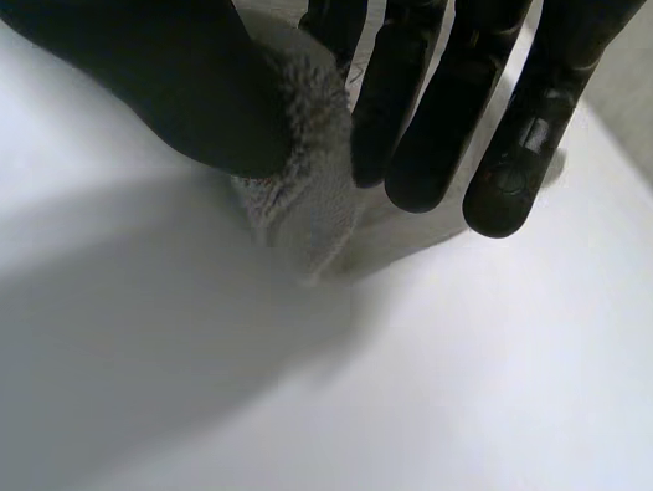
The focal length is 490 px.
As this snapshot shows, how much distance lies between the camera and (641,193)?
0.564 meters

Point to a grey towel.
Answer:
(307,195)

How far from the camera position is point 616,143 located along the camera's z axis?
59.5cm

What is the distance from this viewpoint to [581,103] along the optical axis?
60.1 centimetres

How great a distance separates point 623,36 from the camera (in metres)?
0.556

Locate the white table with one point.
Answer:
(474, 402)

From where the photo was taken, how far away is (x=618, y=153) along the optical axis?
0.586 meters

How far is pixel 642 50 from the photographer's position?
549 mm

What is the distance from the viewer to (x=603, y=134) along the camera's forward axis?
58.6 centimetres
